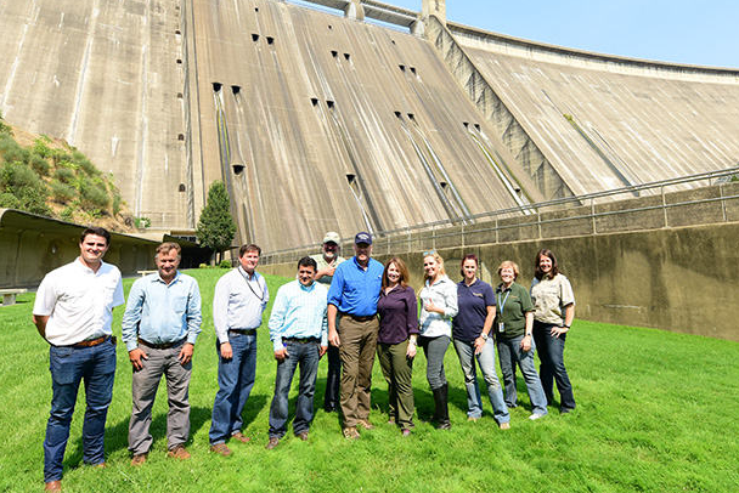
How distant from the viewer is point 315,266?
16.9ft

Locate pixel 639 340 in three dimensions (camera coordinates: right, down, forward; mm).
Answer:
(5166, 1738, 9219)

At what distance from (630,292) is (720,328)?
2.06 meters

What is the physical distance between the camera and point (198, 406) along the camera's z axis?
5.95 m

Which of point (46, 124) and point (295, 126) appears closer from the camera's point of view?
point (46, 124)

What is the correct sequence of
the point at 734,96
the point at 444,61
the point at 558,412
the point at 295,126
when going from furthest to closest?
1. the point at 734,96
2. the point at 444,61
3. the point at 295,126
4. the point at 558,412

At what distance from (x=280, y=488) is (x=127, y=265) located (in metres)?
27.3

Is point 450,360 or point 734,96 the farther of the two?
point 734,96

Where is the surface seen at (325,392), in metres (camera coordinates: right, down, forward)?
(-0.52, 1.75, 6.31)

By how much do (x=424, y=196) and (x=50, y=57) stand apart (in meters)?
27.1

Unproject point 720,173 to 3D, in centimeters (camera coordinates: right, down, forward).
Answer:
(746, -158, 974)

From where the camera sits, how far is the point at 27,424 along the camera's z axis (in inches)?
205

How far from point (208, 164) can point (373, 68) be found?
19.9 m

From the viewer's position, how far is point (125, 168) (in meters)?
30.2

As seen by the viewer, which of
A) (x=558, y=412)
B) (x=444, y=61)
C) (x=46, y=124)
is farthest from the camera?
(x=444, y=61)

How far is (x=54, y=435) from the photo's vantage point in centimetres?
397

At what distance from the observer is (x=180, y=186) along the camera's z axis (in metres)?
31.1

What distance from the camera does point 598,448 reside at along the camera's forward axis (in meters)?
4.52

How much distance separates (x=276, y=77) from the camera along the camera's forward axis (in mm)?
39080

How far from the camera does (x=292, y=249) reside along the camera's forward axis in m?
25.8

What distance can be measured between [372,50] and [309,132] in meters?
15.2

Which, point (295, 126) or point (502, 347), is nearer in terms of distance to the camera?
point (502, 347)

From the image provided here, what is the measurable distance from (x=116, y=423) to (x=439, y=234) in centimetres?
1441
